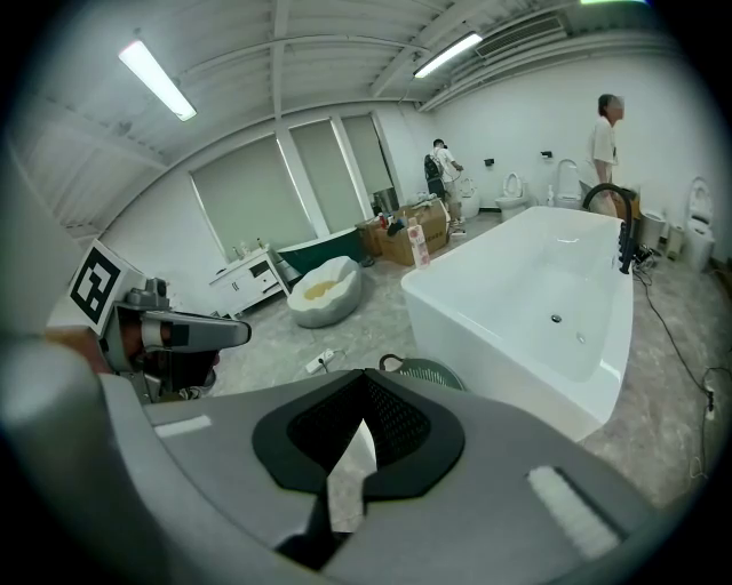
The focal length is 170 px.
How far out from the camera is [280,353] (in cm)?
139.4

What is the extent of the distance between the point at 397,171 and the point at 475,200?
1.643 m

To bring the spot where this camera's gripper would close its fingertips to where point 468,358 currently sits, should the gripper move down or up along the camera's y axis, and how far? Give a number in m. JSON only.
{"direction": "down", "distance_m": 0.152}

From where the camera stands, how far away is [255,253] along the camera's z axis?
86.50 inches

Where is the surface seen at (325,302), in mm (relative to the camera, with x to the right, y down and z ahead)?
(-375, 143, 1510)

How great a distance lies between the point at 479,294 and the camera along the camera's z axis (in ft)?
2.733

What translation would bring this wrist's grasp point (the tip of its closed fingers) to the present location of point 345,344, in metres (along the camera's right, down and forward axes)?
(-0.156, 0.390, 1.159)

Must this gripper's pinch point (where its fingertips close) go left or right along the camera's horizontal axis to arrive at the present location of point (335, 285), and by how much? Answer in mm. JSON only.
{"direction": "left", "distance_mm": 303}

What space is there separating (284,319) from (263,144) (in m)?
2.825

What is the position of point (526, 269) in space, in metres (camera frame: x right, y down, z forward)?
(1.121, -0.121, 0.959)

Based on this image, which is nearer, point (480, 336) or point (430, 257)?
point (480, 336)

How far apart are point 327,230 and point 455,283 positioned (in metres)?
2.591

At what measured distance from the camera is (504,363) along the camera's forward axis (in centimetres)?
29.8

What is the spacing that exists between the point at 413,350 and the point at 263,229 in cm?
284.0

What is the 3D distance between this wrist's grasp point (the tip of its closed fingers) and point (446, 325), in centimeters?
43.1

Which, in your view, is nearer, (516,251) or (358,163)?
(516,251)

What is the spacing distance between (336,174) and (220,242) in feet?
7.537

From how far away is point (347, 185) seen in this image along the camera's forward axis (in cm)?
280.8

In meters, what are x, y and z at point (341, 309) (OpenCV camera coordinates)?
(-0.230, 0.202, 1.503)

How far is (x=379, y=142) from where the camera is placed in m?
2.777

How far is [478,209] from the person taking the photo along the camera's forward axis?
9.872 ft

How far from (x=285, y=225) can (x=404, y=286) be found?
270.8 cm

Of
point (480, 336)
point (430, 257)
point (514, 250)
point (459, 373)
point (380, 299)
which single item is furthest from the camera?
point (430, 257)

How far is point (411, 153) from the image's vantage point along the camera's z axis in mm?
2911

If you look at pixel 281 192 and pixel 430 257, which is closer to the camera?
pixel 430 257

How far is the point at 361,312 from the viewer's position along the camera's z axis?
1.558 metres

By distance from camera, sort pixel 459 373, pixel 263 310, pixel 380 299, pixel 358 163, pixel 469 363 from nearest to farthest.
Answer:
pixel 469 363 < pixel 459 373 < pixel 380 299 < pixel 263 310 < pixel 358 163
